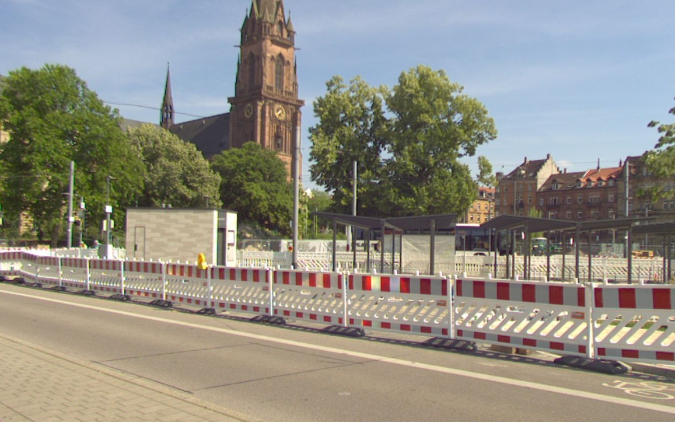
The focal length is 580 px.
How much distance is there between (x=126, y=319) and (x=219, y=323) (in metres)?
1.92

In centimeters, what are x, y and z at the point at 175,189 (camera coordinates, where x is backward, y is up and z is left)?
(-7414, 248, 2002)

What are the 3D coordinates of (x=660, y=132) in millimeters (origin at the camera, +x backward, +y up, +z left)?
(-13050, 1768, -7456)

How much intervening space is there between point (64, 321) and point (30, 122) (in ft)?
197

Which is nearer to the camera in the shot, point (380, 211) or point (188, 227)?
point (188, 227)

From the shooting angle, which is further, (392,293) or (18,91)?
(18,91)

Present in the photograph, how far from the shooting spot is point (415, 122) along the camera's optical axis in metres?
61.6

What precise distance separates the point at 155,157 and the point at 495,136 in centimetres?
4278

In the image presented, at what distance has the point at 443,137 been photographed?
60654 mm

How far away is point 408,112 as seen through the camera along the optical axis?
2483 inches

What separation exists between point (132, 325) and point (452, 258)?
1816cm

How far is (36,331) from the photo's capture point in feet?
32.7

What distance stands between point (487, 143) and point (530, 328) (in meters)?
52.1

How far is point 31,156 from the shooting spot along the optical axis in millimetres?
68382

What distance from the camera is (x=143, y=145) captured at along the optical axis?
75.1m

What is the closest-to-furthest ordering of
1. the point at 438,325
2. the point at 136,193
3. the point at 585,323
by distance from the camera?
1. the point at 438,325
2. the point at 585,323
3. the point at 136,193

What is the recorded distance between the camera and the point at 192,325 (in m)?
11.2

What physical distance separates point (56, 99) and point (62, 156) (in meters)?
5.97

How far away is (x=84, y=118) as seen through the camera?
65.9 metres

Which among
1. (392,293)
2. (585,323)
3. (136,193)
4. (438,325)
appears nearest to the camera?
(392,293)

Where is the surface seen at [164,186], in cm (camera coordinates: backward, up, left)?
(-7470, 298, 2159)

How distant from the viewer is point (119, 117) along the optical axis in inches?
2783

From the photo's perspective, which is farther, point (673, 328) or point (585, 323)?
point (585, 323)
